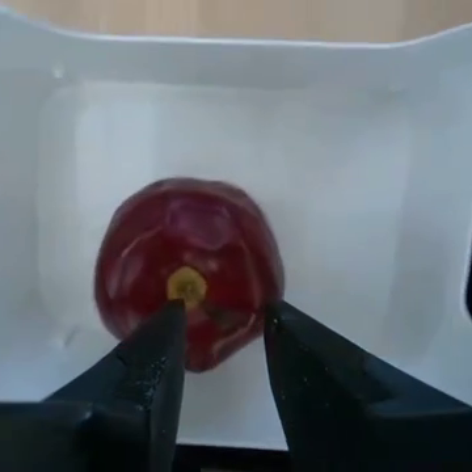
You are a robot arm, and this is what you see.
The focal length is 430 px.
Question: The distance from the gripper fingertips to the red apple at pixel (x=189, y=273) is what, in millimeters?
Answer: roughly 28 mm

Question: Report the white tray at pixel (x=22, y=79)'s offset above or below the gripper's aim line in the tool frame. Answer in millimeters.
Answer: up: 59 mm

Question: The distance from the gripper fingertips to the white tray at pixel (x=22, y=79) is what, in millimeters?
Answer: roughly 146 mm

